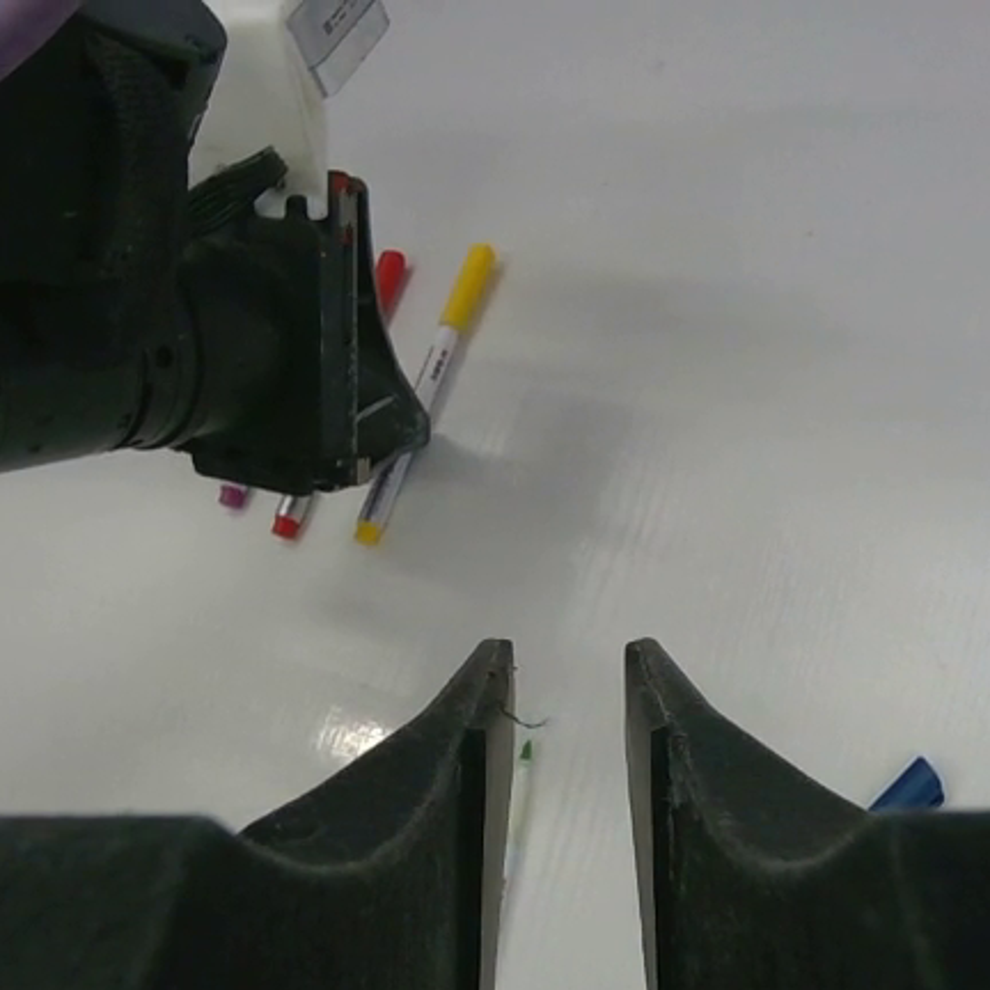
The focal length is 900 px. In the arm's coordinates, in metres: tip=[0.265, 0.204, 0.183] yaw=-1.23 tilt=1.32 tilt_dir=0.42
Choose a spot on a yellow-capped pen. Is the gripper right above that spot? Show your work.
Yellow-capped pen: pixel (475, 276)
Where the gripper would land: (718, 809)
Gap right in the picture ≈ -0.089 m
Gap up in the picture ≈ 0.230 m
Picture right, in the arm's axes = (cos(yaw), sin(yaw)) = (cos(-1.23), sin(-1.23)) = (0.334, -0.942)
Picture up, in the arm's axes = (-sin(yaw), cos(yaw)) = (0.942, 0.334)
Move = gap right × picture right + gap up × picture up = -0.089 × (0.334, -0.942) + 0.230 × (0.942, 0.334) = (0.187, 0.161) m
Target = tip + move = (0.265, 0.204) + (0.187, 0.161) = (0.452, 0.365) m
Length of the move = √(0.187² + 0.161²) = 0.247 m
Lined up (within 0.02 m)? 0.247 ≥ 0.02, so no
